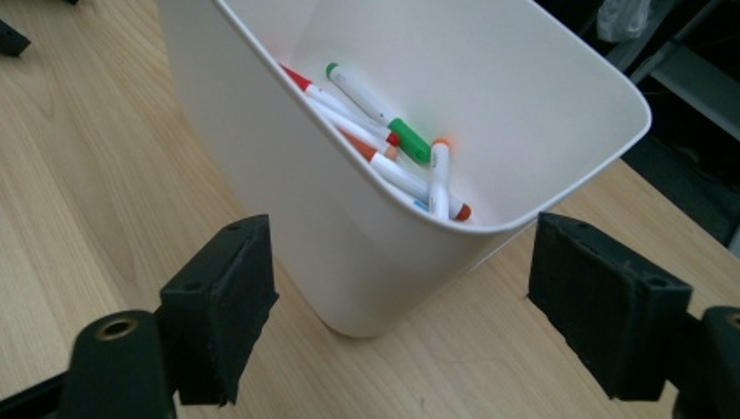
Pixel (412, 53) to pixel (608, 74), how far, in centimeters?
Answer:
Best guess: 14.7 cm.
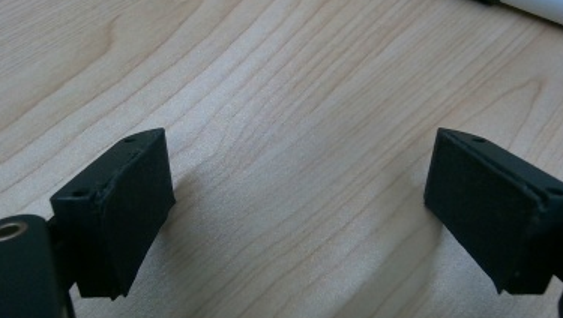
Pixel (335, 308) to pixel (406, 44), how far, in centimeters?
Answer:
Best guess: 9.9 cm.
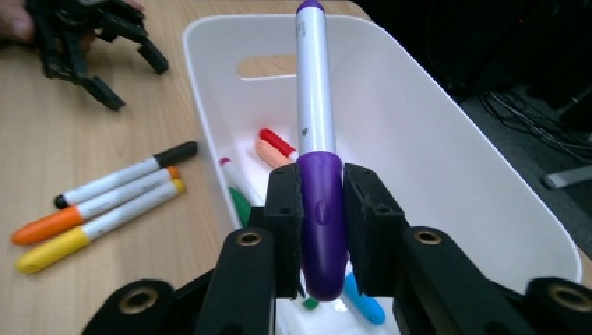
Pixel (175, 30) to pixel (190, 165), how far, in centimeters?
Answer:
Best guess: 25.5 cm.
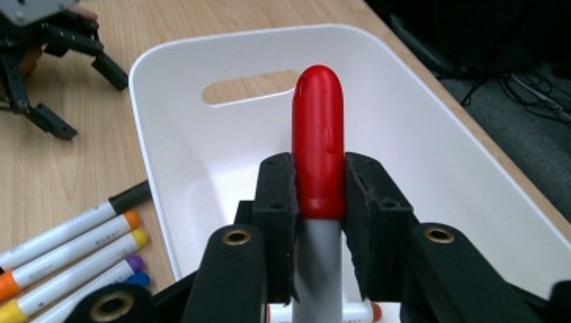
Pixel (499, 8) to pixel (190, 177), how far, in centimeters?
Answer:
Best guess: 151.2 cm.
